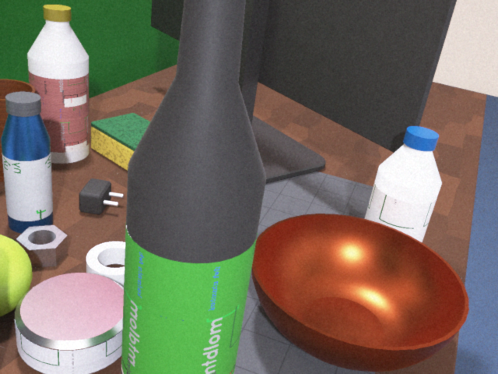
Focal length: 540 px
Operator: Okay, the surface at (94, 291) versus the nut @ (46, 252): which one's closer to the camera? Return JSON.
Robot: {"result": "surface at (94, 291)"}
Operator: Okay, the plug @ (96, 196) versus the surface at (301, 107): which one's closer to the camera? Return JSON.
Robot: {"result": "plug @ (96, 196)"}
Operator: Okay, the surface at (279, 183) versus the bowl @ (357, 291): which one's closer to the camera? Return JSON.
Robot: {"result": "bowl @ (357, 291)"}
